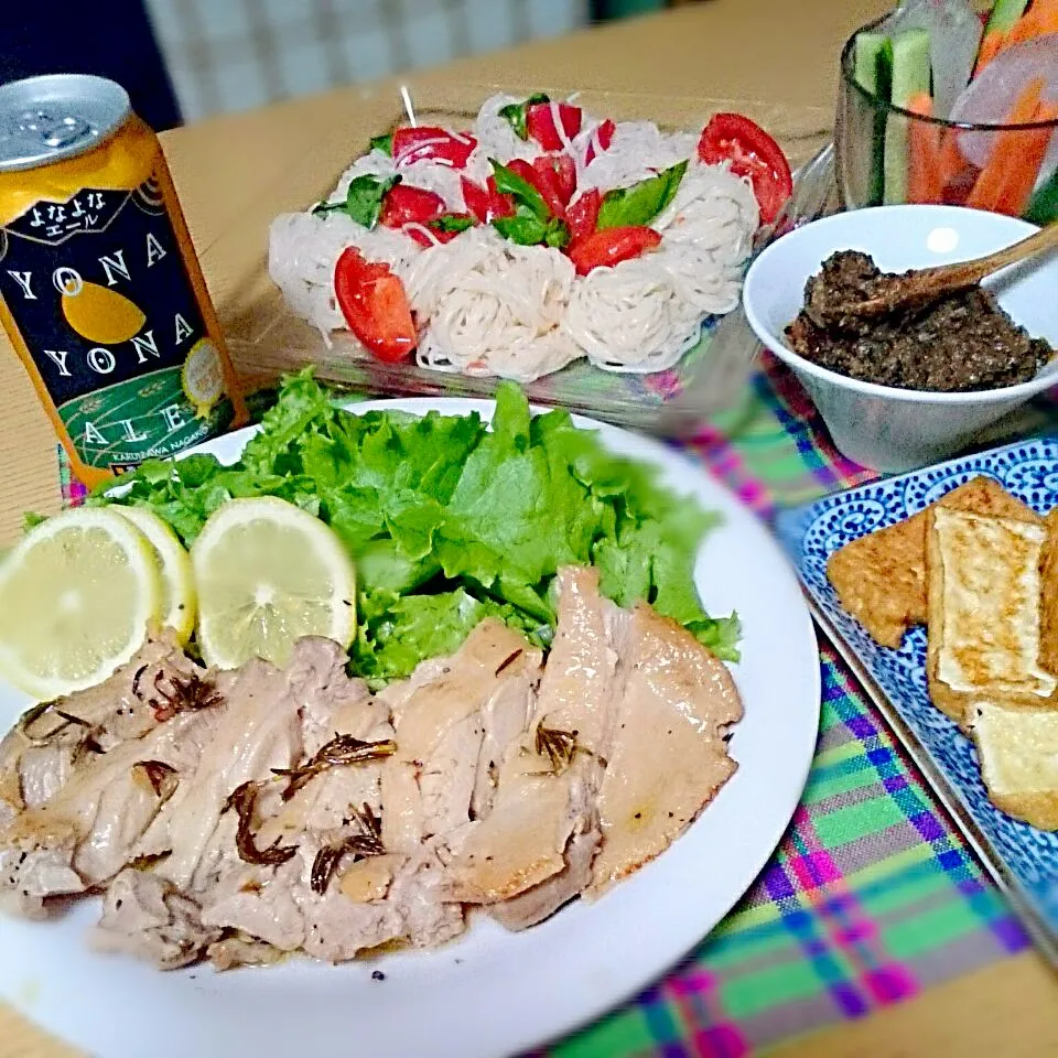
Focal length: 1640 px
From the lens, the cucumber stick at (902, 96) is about 67.9 centimetres away.
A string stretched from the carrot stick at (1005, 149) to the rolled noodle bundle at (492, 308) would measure 21.5 centimetres.
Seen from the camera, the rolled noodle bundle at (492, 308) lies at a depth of 69.1 centimetres.
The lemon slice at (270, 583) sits 56.4 centimetres from the camera.
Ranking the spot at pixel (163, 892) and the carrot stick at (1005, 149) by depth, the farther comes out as the carrot stick at (1005, 149).
